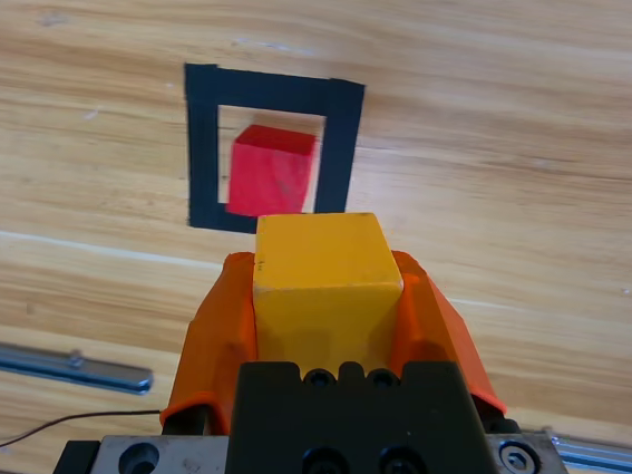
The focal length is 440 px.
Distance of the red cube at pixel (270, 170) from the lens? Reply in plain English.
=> In camera coordinates, the red cube at pixel (270, 170) has a depth of 22.6 centimetres.
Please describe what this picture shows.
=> A gripper with orange fingers holds a yellow cube above a wooden surface, near a red cube situated within a black square outline.
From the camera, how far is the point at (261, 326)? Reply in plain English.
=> The z-distance from the camera to the point at (261, 326) is 12.0 centimetres.
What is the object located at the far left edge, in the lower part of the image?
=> It is a metal rail lying on the wooden surface.
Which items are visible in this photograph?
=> The photograph shows a yellow cube, a red cube, a black square outline, an orange-fingered gripper, metal rails, and a thin dark cable on a wooden surface.
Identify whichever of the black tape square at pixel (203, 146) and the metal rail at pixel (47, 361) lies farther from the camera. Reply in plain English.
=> Of the black tape square at pixel (203, 146) and the metal rail at pixel (47, 361), the more distant from the viewpoint is the metal rail.
